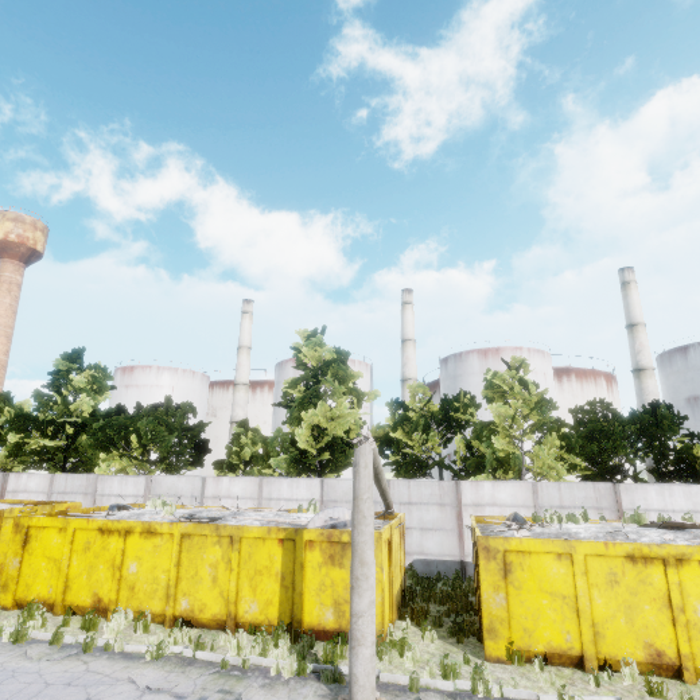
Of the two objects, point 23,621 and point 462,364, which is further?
point 462,364

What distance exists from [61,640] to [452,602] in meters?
10.9

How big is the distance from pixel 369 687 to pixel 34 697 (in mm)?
6263

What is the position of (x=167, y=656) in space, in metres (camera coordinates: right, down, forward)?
(-4.08, 6.87, 9.58)

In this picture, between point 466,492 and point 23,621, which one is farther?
point 466,492

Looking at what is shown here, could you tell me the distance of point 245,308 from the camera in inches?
2218

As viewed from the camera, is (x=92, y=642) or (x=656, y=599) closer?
(x=656, y=599)

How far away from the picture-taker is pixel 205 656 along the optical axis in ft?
31.6

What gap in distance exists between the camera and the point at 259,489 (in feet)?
63.7

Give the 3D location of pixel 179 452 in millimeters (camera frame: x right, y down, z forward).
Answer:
(-9818, 5998, 24763)

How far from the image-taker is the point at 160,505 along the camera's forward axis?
15.6 m

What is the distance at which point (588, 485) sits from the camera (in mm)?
16532

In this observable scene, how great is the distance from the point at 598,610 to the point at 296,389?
15451 millimetres

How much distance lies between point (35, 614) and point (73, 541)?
2.18 metres

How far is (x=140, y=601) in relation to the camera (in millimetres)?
11910

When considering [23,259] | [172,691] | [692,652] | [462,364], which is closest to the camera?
[172,691]

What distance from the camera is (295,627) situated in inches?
424

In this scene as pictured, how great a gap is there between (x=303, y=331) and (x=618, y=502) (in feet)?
52.8

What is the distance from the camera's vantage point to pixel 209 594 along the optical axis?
11.5 m

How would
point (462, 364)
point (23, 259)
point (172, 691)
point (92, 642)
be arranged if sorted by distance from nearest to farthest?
point (172, 691) < point (92, 642) < point (462, 364) < point (23, 259)

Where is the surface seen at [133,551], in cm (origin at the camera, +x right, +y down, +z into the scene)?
(-622, 582, 1234)

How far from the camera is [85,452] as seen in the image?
27.0 meters

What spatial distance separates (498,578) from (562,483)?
325 inches
